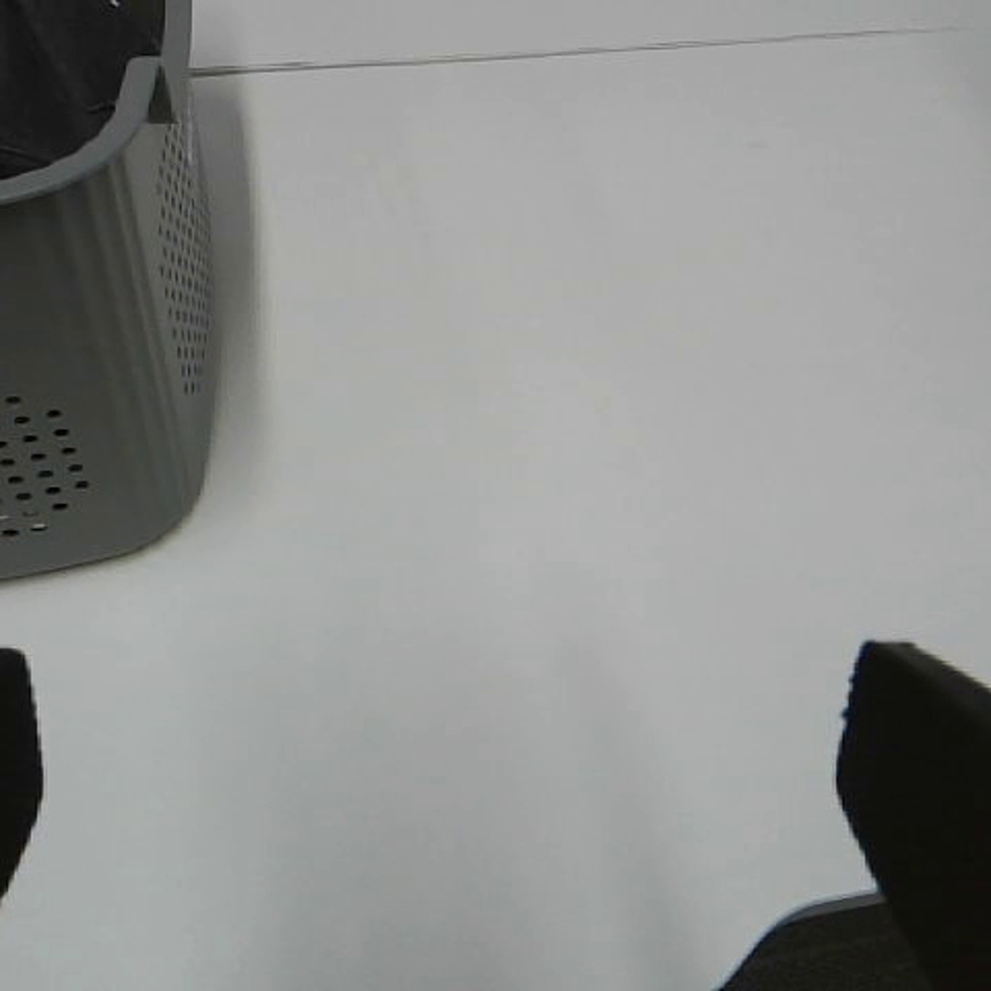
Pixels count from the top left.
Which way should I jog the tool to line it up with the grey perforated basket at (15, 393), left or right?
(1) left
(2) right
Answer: 1
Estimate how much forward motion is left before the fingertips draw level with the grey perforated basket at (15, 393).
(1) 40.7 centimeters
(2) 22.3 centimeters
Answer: 2
